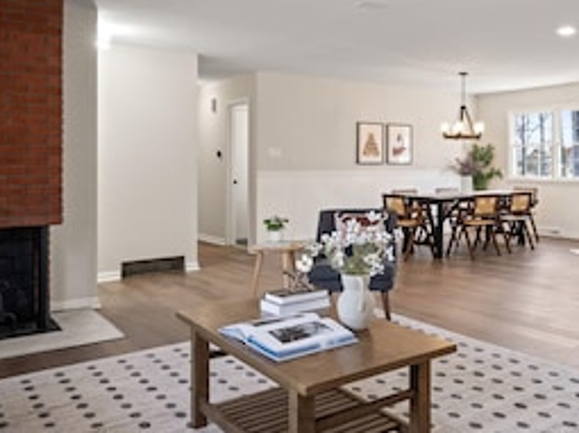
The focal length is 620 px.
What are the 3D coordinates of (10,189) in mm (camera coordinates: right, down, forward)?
(-1745, -213, 4798)

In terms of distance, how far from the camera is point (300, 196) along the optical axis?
353 inches

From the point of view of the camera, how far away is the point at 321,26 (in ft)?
18.6

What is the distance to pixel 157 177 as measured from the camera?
23.4ft

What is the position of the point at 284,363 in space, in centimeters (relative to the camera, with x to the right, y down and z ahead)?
(1, 53, 243)

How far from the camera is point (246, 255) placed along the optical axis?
8.37m

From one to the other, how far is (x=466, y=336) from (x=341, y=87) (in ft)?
18.9

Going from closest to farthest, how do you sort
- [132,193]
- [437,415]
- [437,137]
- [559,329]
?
1. [437,415]
2. [559,329]
3. [132,193]
4. [437,137]

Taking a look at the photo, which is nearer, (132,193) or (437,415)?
(437,415)

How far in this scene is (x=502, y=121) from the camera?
9.96 m

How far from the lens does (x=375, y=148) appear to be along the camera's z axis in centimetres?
955

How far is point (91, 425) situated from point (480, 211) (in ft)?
18.9

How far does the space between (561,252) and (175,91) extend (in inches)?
196

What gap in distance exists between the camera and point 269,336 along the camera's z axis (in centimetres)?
260

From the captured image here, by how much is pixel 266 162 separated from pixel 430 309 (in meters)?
4.25

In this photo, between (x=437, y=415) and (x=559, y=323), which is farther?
(x=559, y=323)

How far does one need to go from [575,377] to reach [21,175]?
12.5 ft

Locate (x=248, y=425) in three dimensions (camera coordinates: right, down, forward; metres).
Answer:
(-0.12, 0.83, 2.73)

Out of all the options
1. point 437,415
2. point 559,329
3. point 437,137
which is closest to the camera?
point 437,415

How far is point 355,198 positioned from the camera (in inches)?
375

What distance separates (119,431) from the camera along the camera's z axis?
314 centimetres

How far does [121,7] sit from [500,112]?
261 inches

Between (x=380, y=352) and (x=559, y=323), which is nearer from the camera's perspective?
(x=380, y=352)
